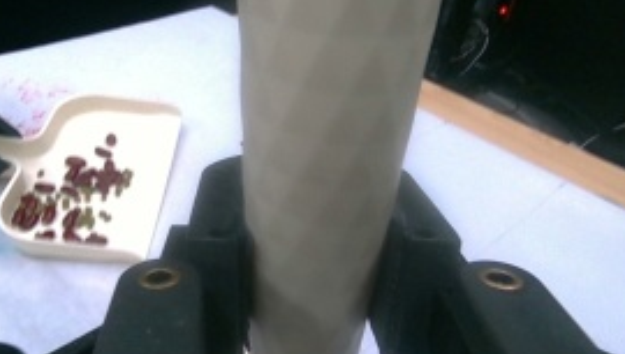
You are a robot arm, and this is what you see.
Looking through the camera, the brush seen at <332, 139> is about 66 millimetres away.
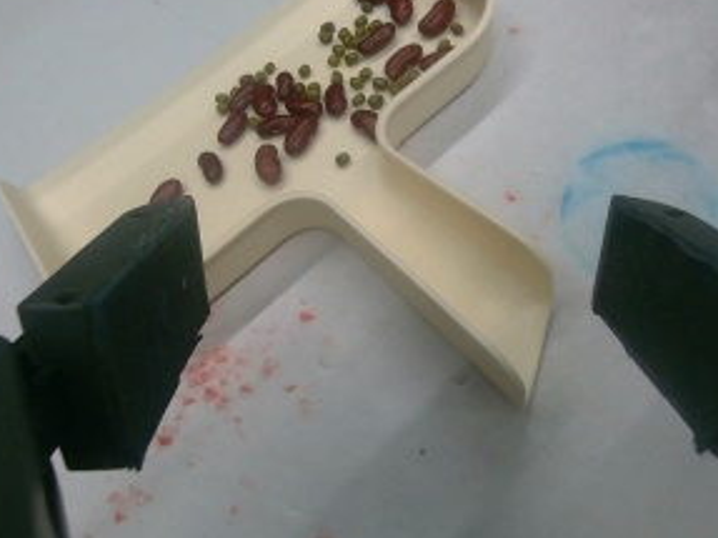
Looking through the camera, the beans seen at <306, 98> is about 196 millimetres away.
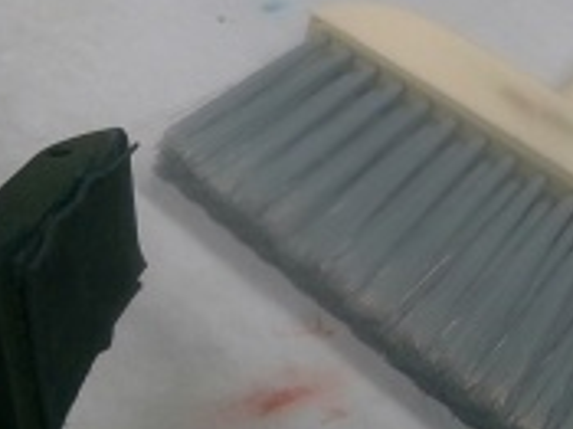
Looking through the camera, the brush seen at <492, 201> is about 184 millimetres away.
